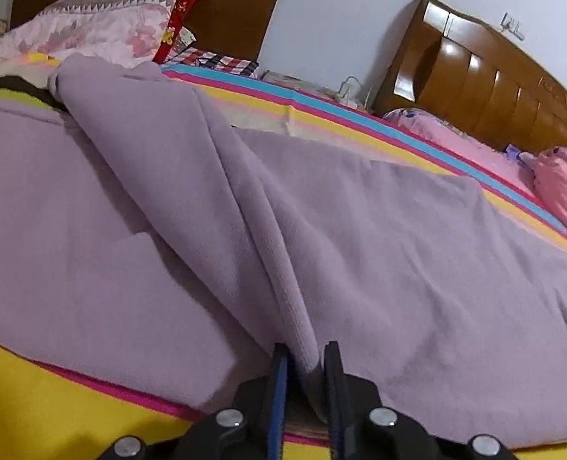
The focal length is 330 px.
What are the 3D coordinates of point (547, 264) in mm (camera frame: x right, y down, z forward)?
(276, 26, 270)

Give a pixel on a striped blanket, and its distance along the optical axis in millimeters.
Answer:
[38, 361], 97 millimeters

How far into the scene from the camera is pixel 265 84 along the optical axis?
0.493 m

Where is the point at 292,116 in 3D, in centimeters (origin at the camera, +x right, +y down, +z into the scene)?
(1.0, -13.8, 39.0)

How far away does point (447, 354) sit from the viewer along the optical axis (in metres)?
0.144

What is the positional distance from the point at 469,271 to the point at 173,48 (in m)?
1.391

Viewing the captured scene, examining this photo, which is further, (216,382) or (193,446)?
(216,382)

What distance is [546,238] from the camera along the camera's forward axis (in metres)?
0.400

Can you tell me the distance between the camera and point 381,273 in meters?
0.174

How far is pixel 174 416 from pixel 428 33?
1676 mm

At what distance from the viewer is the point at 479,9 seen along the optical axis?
1216mm

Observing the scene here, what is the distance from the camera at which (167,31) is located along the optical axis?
1017 millimetres

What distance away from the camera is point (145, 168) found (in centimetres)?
17.0

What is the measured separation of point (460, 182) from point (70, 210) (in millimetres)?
337

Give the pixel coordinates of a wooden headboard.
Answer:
(489, 79)

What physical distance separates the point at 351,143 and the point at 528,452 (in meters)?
0.345

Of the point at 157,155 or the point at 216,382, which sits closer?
the point at 216,382

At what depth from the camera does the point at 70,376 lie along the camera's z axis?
9.9 cm

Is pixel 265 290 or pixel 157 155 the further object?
pixel 157 155
